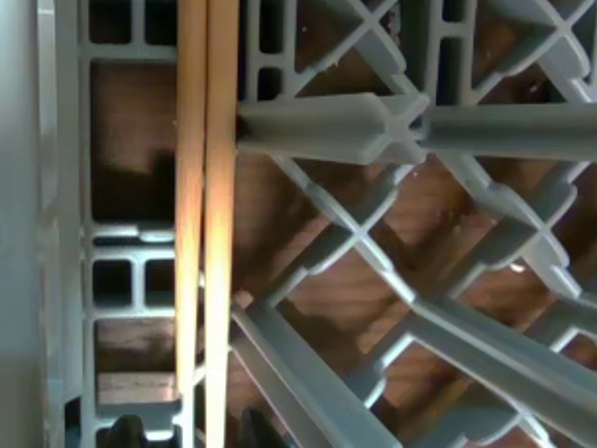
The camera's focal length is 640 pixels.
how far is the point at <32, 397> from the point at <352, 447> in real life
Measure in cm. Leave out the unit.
5.1
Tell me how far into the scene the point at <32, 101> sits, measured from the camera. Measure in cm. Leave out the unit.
7.3
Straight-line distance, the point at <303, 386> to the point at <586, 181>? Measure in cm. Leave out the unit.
13.7
